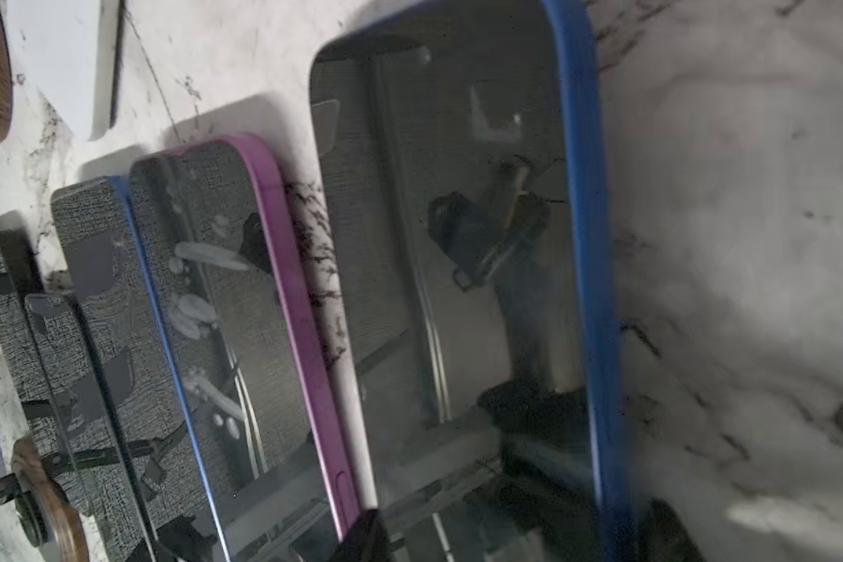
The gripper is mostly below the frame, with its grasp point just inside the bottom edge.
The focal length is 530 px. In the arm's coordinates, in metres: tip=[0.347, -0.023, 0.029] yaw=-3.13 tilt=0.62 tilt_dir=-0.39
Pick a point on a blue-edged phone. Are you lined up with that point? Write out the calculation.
Blue-edged phone: pixel (460, 244)
Going straight down, the gripper lands at: (497, 527)
Offset right in the image ≈ -0.008 m
Offset up in the image ≈ 0.049 m
Image right, in the arm's axes = (cos(yaw), sin(yaw)) = (cos(-3.13), sin(-3.13)) = (-1.000, -0.012)
Image up, in the arm's axes = (-sin(yaw), cos(yaw)) = (0.012, -1.000)
Move = offset right × image right + offset up × image up = -0.008 × (-1.000, -0.012) + 0.049 × (0.012, -1.000) = (0.009, -0.049) m
New position = tip + move = (0.347, -0.023) + (0.009, -0.049) = (0.356, -0.072) m
Length of the move = √(0.009² + (-0.049)²) = 0.050 m
Lined up (within 0.02 m)? 0.050 ≥ 0.02, so no
